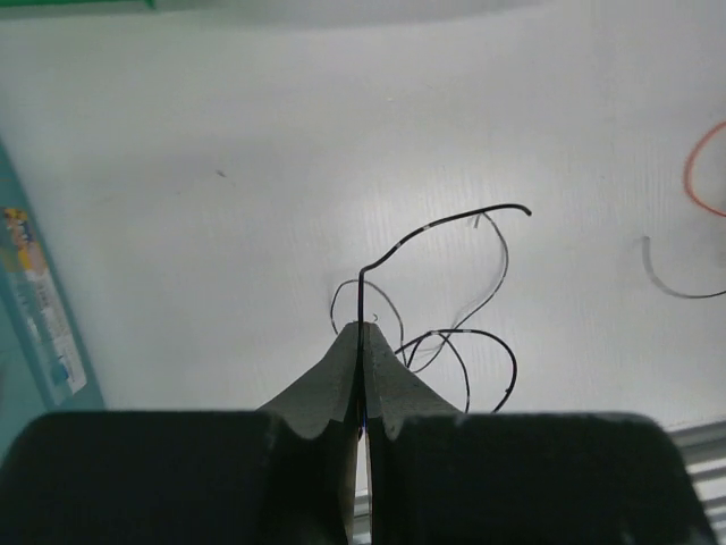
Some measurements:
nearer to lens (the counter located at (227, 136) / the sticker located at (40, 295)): sticker
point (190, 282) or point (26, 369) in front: point (26, 369)
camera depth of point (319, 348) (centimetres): 35.6
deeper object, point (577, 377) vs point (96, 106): point (577, 377)
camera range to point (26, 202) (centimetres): 30.6
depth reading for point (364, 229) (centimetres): 34.2
